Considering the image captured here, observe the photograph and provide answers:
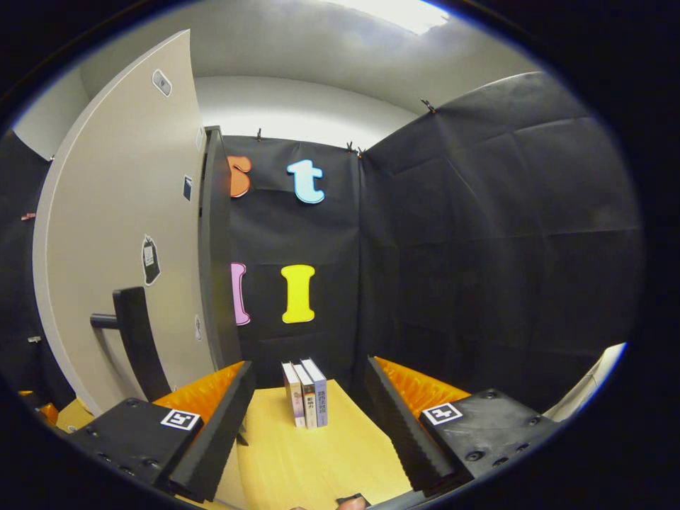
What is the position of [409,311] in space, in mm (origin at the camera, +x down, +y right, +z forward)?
(251, 283, 855)

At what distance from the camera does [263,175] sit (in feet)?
3.238

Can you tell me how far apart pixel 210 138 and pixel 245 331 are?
897mm

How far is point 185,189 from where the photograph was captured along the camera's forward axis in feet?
0.925

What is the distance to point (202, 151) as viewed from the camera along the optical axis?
13.73 inches

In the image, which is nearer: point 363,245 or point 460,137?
point 460,137

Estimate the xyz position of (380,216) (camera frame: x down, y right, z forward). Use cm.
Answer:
(-20.7, 19.7, 105.4)

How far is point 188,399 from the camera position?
0.230ft

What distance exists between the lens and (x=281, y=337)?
39.13 inches

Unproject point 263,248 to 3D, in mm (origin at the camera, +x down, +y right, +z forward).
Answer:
(-36, -345, 977)

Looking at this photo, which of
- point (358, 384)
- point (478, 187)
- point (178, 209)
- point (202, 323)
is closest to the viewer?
point (178, 209)

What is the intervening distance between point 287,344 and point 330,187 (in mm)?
938

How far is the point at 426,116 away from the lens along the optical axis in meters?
0.704

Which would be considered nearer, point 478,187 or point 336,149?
point 478,187

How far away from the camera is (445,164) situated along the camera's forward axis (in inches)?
26.69

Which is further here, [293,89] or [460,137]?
[293,89]

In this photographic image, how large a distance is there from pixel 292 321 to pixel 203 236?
30.51 inches

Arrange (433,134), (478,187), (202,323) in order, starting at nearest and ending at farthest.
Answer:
(202,323)
(478,187)
(433,134)

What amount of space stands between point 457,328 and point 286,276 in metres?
0.764

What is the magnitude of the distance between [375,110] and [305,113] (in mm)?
628

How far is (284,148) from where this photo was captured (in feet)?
3.441

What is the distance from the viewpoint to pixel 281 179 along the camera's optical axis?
1.030m

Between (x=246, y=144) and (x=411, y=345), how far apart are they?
1302 mm
